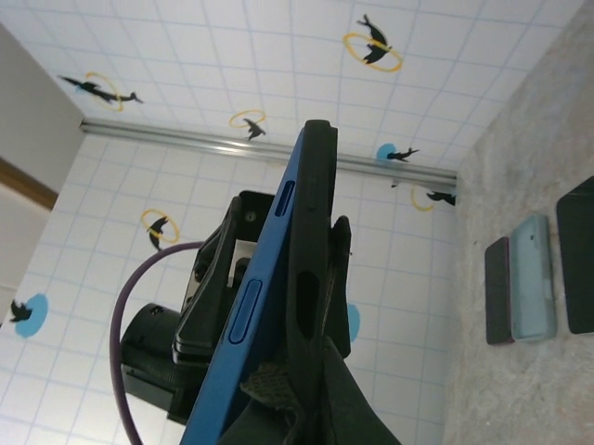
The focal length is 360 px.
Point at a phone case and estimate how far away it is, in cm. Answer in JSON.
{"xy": [531, 297], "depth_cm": 43.3}
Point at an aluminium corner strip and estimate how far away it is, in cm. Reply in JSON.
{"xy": [440, 180], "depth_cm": 85.8}
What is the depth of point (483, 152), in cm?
67.5
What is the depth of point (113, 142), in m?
0.941
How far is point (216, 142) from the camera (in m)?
0.906
